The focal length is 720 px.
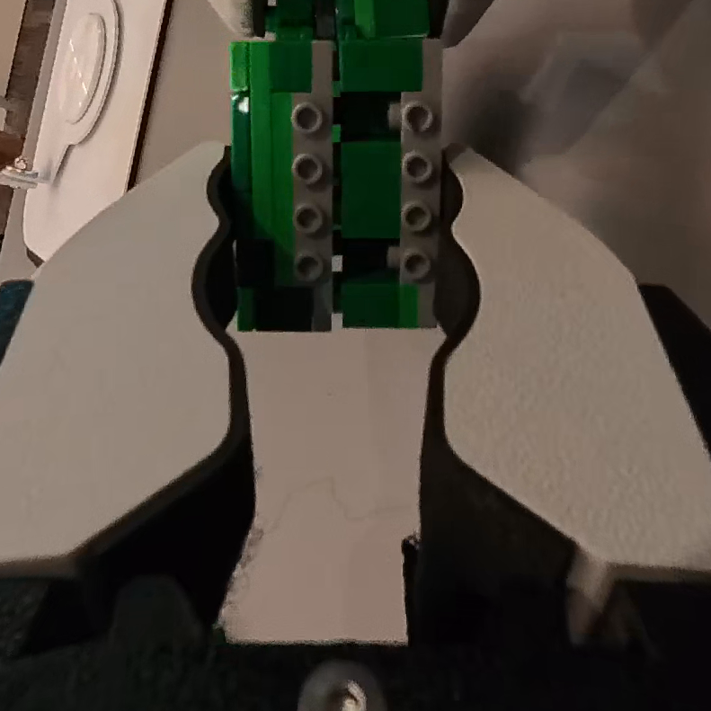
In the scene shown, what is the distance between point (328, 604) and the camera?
0.691ft

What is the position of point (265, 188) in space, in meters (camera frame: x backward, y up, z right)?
(-0.113, 0.028, -0.015)

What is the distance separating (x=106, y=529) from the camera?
0.224ft

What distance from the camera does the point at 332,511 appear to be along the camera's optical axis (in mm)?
210

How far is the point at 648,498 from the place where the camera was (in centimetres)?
7.3

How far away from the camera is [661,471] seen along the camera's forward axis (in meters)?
0.075

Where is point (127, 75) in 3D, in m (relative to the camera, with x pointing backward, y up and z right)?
(-0.336, 0.140, -0.114)

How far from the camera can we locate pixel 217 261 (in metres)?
0.098

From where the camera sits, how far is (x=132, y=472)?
73 millimetres

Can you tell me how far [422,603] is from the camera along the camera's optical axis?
0.176m

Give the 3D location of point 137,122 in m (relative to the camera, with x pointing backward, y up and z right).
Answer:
(-0.324, 0.111, -0.103)

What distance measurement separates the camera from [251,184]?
0.114 m
